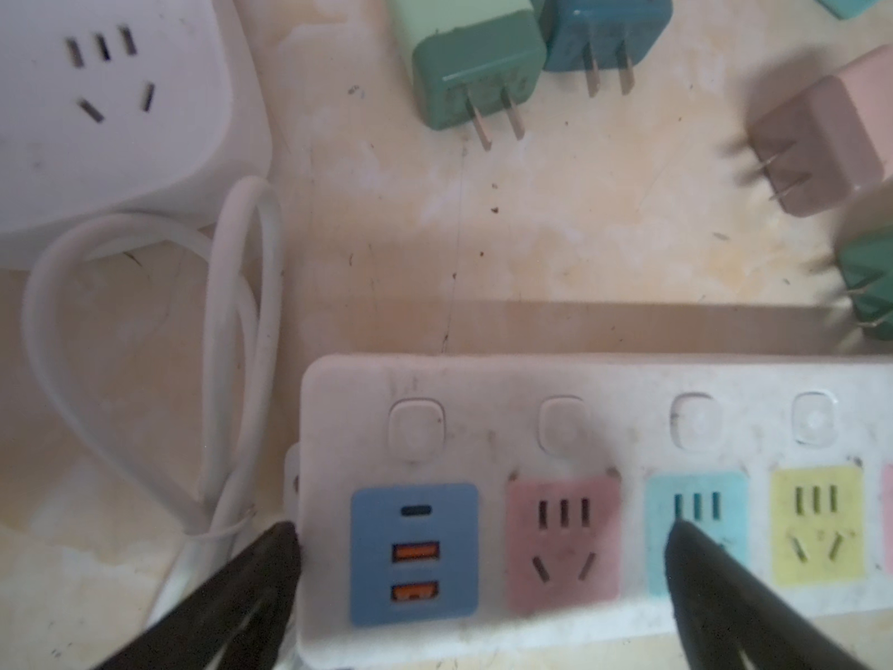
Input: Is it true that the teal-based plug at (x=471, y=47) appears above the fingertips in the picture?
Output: yes
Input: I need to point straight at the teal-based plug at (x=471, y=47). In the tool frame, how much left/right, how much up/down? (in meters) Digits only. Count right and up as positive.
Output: -0.001, 0.108
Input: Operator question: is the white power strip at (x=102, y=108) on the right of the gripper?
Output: no
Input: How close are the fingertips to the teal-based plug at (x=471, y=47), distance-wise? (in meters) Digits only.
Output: 0.132
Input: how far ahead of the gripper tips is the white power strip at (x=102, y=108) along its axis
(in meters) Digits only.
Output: 0.048
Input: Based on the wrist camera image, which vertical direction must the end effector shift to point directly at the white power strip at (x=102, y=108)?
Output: up
